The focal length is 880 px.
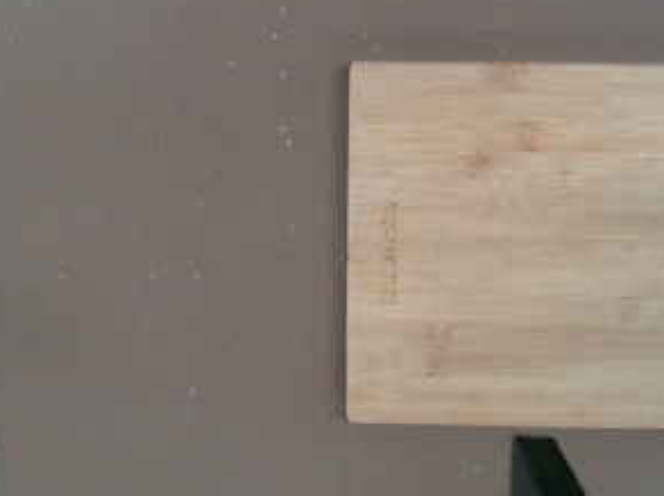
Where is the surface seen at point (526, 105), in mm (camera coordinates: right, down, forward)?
(119, -88, 532)

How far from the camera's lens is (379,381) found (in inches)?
23.19

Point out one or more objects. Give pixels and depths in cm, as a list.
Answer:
- cutting board (608, 248): 55.8 cm

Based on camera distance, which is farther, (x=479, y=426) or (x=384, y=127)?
(x=479, y=426)

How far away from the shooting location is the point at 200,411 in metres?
0.614

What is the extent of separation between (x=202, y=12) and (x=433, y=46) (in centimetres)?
14.6

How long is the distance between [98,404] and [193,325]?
89mm

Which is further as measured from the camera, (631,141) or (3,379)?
(3,379)

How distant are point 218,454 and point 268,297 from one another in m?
0.119

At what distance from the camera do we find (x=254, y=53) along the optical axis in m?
0.541

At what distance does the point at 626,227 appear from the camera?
553 millimetres

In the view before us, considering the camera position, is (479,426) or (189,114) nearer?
(189,114)

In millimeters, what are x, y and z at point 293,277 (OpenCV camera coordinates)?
(-26, 18, 583)

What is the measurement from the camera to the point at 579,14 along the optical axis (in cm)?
52.8

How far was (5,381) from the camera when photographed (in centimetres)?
61.2

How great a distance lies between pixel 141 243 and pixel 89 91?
10.5cm

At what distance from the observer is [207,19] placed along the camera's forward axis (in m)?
0.536

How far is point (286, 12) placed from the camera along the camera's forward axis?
0.533m
